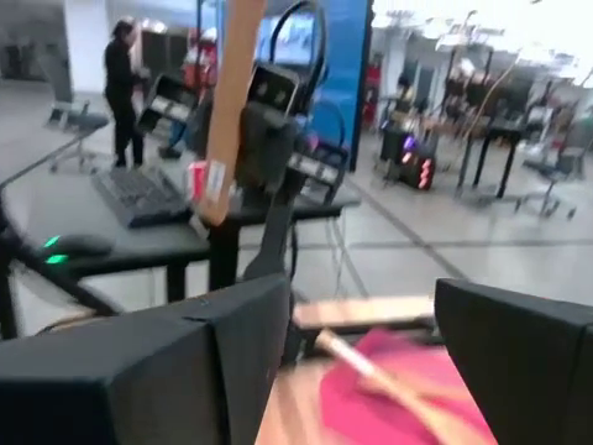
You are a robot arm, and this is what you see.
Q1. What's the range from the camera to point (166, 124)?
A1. Depth: 0.372 meters.

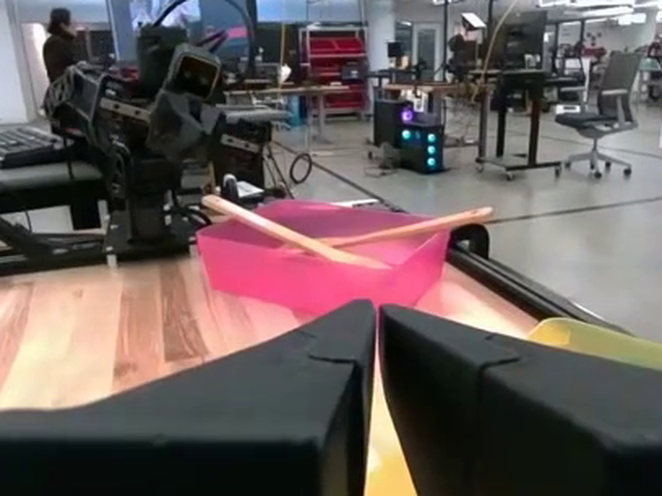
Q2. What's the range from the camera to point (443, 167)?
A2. Depth: 5.276 meters.

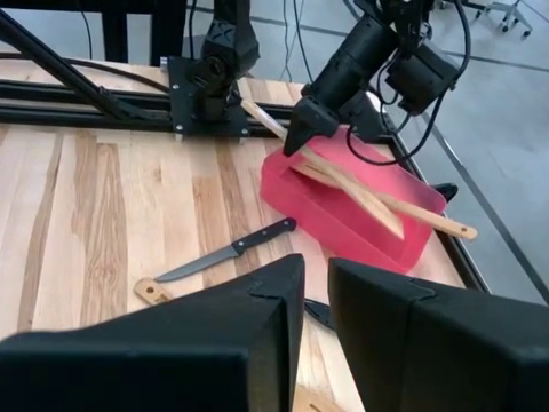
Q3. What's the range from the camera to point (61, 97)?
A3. Depth: 0.585 meters.

